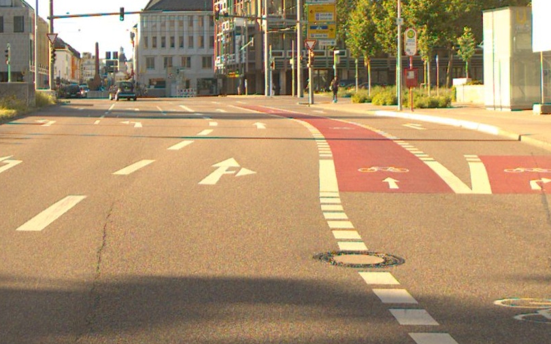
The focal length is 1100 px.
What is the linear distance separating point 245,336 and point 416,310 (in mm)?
1431

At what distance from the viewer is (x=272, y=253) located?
377 inches

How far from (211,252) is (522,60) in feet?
127

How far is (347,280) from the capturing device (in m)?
8.53

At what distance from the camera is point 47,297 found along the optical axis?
7.62 m

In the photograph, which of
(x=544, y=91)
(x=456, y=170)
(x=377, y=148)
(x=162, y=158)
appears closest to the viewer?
(x=456, y=170)

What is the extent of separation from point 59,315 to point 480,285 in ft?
10.6

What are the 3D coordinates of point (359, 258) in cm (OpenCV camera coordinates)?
(72, 71, 957)

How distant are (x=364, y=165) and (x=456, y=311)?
10464 mm

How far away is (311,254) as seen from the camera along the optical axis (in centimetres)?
974

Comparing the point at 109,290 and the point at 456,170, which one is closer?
the point at 109,290

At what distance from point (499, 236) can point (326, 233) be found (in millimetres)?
1675

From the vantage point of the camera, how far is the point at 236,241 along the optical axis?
10.2 metres

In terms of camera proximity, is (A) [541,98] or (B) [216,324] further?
(A) [541,98]

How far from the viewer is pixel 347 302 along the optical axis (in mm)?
7742

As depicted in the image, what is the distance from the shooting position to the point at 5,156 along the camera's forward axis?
1952 centimetres

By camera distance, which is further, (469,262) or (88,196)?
(88,196)

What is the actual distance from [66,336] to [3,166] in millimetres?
11362

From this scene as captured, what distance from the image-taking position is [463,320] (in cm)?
719

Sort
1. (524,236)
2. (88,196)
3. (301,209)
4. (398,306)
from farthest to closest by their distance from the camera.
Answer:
(88,196)
(301,209)
(524,236)
(398,306)

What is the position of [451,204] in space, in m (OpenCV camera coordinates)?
(2.08, 0.36, 13.21)

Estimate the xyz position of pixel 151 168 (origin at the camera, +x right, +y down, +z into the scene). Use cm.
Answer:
(-195, -5, 1720)

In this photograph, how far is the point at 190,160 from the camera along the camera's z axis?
63.0ft
